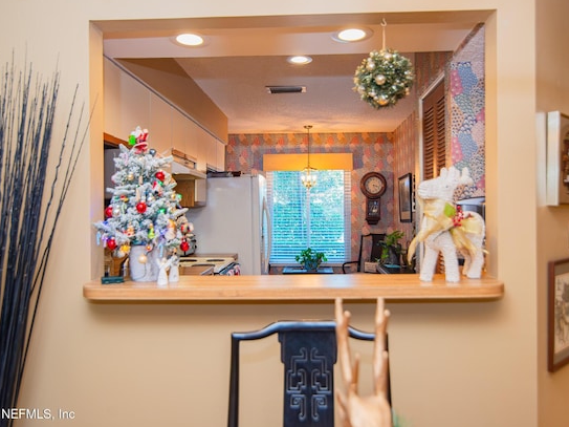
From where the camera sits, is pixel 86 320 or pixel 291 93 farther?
pixel 291 93

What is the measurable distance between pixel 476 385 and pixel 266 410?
0.82 metres

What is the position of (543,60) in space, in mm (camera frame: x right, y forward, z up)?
(992, 1571, 586)

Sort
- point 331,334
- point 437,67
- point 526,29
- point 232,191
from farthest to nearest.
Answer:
point 232,191 > point 437,67 > point 526,29 > point 331,334

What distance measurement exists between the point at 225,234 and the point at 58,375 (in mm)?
2536

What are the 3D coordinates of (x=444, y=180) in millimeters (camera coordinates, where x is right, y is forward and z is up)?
(578, 1489, 117)

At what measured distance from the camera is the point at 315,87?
3.95 metres

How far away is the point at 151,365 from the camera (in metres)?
1.66

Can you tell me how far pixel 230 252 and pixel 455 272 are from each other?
2881mm

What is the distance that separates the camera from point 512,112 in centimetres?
155

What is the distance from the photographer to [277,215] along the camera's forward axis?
254 inches

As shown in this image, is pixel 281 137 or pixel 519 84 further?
pixel 281 137

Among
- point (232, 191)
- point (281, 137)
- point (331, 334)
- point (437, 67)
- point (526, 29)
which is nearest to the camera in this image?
point (331, 334)

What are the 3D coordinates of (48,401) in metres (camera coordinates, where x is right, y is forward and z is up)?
(-0.92, 1.66, -0.73)

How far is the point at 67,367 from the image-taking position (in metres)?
1.66

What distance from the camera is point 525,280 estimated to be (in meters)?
1.56

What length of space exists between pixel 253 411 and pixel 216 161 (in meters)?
3.43

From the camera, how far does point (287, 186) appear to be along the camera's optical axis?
21.2ft

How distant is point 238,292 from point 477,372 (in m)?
0.98

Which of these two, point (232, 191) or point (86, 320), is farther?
point (232, 191)

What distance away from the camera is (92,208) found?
1.65 meters

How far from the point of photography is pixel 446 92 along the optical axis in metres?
2.47

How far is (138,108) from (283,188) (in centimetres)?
398
